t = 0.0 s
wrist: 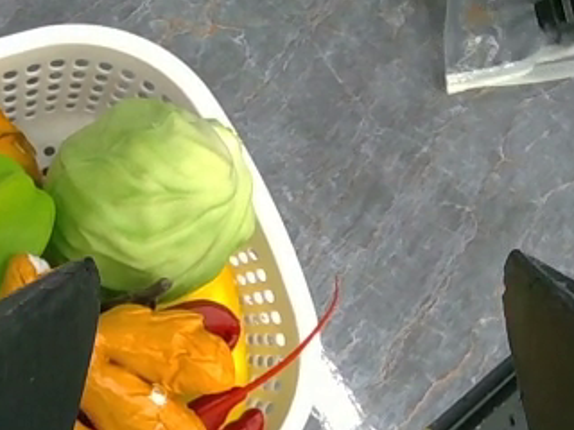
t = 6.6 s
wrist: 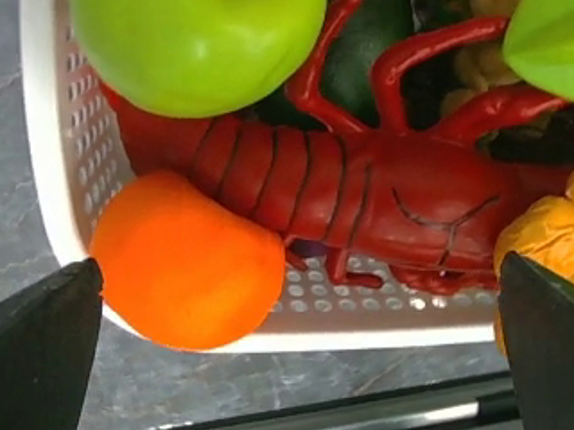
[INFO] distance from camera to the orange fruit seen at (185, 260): 9.7 inches
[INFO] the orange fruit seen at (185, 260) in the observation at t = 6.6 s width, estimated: 2.9 inches
